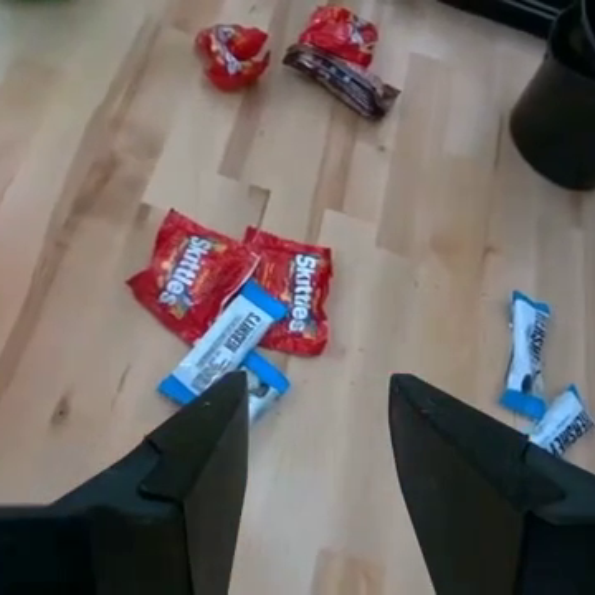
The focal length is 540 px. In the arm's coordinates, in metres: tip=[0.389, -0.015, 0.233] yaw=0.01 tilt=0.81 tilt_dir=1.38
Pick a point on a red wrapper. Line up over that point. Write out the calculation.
Red wrapper: at (204, 263)
Going straight down, the gripper lands at: (211, 498)
Error right in the image ≈ -0.015 m
Error up in the image ≈ 0.146 m
Image right, in the arm's axes = (cos(yaw), sin(yaw)) = (cos(0.01), sin(0.01)) = (1.000, 0.010)
Image up, in the arm's axes = (-sin(yaw), cos(yaw)) = (-0.010, 1.000)
Move = error right × image right + error up × image up = -0.015 × (1.000, 0.010) + 0.146 × (-0.010, 1.000) = (-0.016, 0.146) m
Target = tip + move = (0.389, -0.015) + (-0.016, 0.146) = (0.373, 0.131) m
Distance to move = √((-0.016)² + 0.146²) = 0.147 m
Lined up before moving (within 0.02 m)? 0.147 ≥ 0.02, so no
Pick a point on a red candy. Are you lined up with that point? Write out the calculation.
Red candy: at (339, 32)
Going straight down, the gripper lands at: (211, 498)
Error right in the image ≈ 0.086 m
Error up in the image ≈ 0.372 m
Image right, in the arm's axes = (cos(yaw), sin(yaw)) = (cos(0.01), sin(0.01)) = (1.000, 0.010)
Image up, in the arm's axes = (-sin(yaw), cos(yaw)) = (-0.010, 1.000)
Move = error right × image right + error up × image up = 0.086 × (1.000, 0.010) + 0.372 × (-0.010, 1.000) = (0.082, 0.373) m
Target = tip + move = (0.389, -0.015) + (0.082, 0.373) = (0.471, 0.358) m
Distance to move = √(0.082² + 0.373²) = 0.382 m
Lined up (within 0.02 m)? 0.382 ≥ 0.02, so no
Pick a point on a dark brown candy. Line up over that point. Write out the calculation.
Dark brown candy: at (357, 88)
Going straight down, the gripper lands at: (211, 498)
Error right in the image ≈ 0.101 m
Error up in the image ≈ 0.319 m
Image right, in the arm's axes = (cos(yaw), sin(yaw)) = (cos(0.01), sin(0.01)) = (1.000, 0.010)
Image up, in the arm's axes = (-sin(yaw), cos(yaw)) = (-0.010, 1.000)
Move = error right × image right + error up × image up = 0.101 × (1.000, 0.010) + 0.319 × (-0.010, 1.000) = (0.098, 0.320) m
Target = tip + move = (0.389, -0.015) + (0.098, 0.320) = (0.487, 0.305) m
Distance to move = √(0.098² + 0.320²) = 0.335 m
Lined up before moving (within 0.02 m)? 0.335 ≥ 0.02, so no
